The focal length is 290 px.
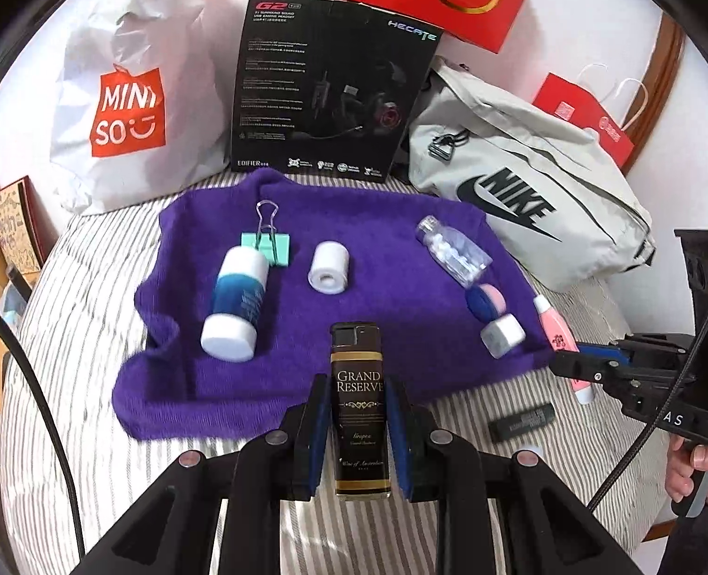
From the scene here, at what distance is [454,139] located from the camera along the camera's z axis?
0.316m

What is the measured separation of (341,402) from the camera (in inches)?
4.37

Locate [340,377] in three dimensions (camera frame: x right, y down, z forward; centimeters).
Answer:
(-0.6, 3.8, 11.6)

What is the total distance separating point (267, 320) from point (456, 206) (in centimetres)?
25.1

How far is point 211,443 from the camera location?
144mm

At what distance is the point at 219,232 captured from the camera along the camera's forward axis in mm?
238

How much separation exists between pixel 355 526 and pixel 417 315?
17.2 cm

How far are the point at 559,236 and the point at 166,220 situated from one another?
1.380 ft

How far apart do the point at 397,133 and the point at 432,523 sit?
395mm

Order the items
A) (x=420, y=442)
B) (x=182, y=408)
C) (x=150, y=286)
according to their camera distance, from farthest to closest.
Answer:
(x=150, y=286), (x=182, y=408), (x=420, y=442)

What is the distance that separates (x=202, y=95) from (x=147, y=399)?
0.272 meters

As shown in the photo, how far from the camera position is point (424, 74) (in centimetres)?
25.7

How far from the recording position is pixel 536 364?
7.94 inches

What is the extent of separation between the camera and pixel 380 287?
25.0cm

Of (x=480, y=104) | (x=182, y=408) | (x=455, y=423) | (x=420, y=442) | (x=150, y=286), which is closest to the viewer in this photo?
(x=420, y=442)

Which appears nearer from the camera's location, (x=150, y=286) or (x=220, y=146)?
(x=150, y=286)

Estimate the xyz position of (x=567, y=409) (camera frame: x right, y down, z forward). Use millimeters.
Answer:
(221, 121, 215)

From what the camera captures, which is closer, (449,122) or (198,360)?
(198,360)

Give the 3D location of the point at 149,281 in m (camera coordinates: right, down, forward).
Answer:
(-0.142, -0.007, 0.163)

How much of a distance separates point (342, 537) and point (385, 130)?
397 millimetres

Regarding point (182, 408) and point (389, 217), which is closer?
point (182, 408)

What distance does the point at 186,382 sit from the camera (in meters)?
0.155

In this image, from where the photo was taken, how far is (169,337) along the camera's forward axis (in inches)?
5.65
